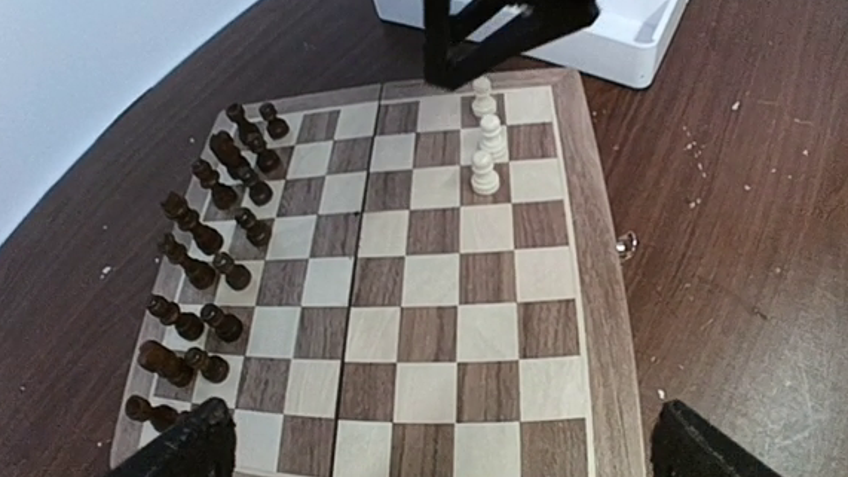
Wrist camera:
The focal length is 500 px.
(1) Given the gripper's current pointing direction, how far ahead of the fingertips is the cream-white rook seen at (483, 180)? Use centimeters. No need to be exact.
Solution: About 19 centimeters.
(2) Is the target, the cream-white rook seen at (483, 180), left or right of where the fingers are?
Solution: Right for the cream-white rook seen at (483, 180).
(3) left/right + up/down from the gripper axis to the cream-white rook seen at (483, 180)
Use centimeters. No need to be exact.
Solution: It's 2 centimeters to the right and 3 centimeters down in the gripper's frame.
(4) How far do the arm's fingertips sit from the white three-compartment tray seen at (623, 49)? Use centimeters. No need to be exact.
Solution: 31 centimeters from the fingertips.
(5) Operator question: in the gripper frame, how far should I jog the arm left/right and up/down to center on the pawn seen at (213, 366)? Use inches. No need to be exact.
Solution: To line the gripper up with the pawn seen at (213, 366) in its own frame, it should move 5 inches to the left and 4 inches down.
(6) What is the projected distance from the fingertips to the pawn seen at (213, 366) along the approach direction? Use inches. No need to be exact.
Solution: About 4 inches, forward only.
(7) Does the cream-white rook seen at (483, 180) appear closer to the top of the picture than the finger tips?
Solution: Yes.
